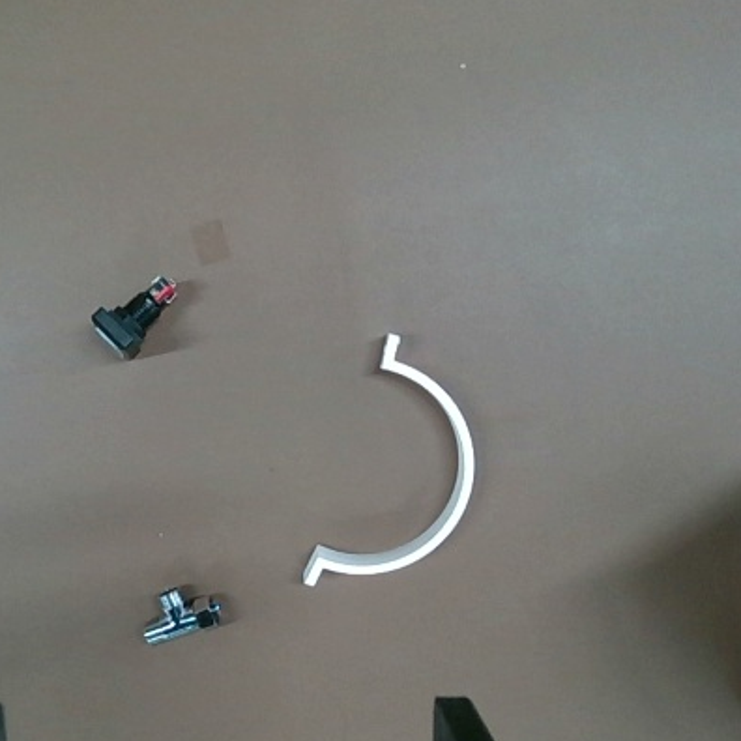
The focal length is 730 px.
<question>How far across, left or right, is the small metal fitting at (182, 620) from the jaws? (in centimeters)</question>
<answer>My estimate is 5.6 cm to the left.</answer>
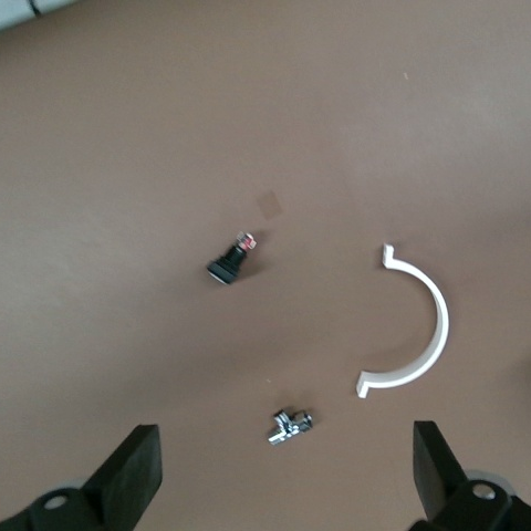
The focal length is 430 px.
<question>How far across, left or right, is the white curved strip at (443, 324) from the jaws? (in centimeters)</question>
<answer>My estimate is 16.2 cm to the right.</answer>
